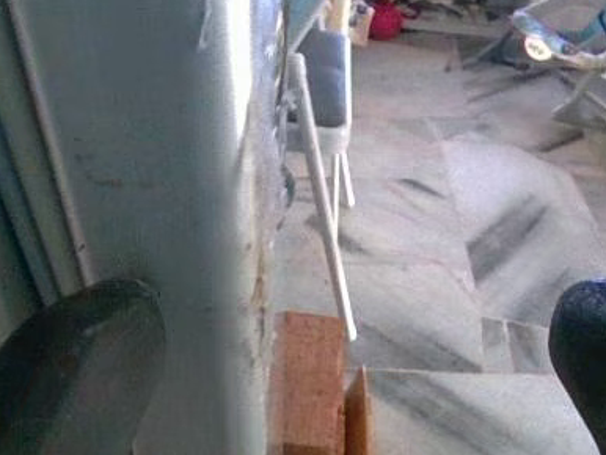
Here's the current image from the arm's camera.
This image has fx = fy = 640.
What's the distance from my viewpoint to pixel (x=126, y=123)?
8.6 centimeters.
More than 200 centimeters between the camera and pixel (x=485, y=399)?
No.
Using depth, how far is pixel (x=485, y=399) from pixel (x=496, y=363)?
8.4 centimeters.
farther from camera: pixel (x=498, y=308) or pixel (x=231, y=388)?
Pixel (x=498, y=308).
